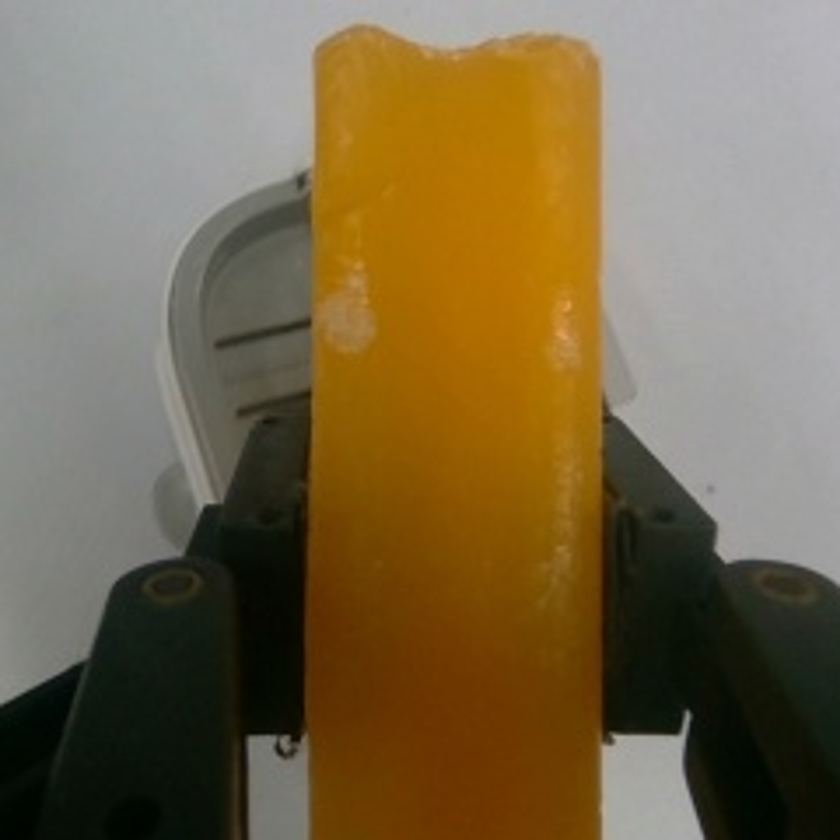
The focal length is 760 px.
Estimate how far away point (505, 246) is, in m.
0.08
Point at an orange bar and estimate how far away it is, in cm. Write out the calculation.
Position in the image: (453, 582)
Endpoints: (313, 434), (596, 434)
Span in pixels = 596 − 313 = 283 px
Physical span ≈ 2.9 cm
Distance = focal length × physical span ÷ span in pixels = 760 × 2.9 ÷ 283 = 7.8 cm
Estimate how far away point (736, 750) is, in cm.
6.6
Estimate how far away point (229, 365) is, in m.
0.17
